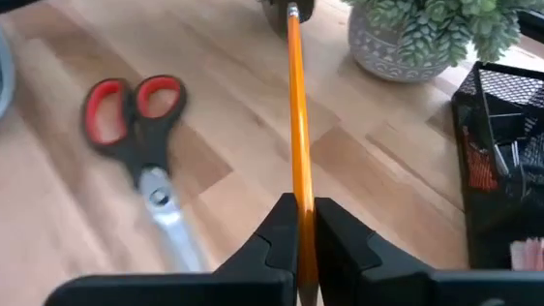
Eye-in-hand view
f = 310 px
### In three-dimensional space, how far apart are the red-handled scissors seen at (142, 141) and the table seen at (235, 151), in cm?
6.2 cm.

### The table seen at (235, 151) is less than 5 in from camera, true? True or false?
False.

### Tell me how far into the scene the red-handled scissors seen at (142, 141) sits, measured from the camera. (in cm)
21.0 cm.

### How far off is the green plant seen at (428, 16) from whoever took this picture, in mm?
184 mm.

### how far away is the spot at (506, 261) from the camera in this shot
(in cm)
16.9 cm.

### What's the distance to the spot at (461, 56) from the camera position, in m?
0.196 m.

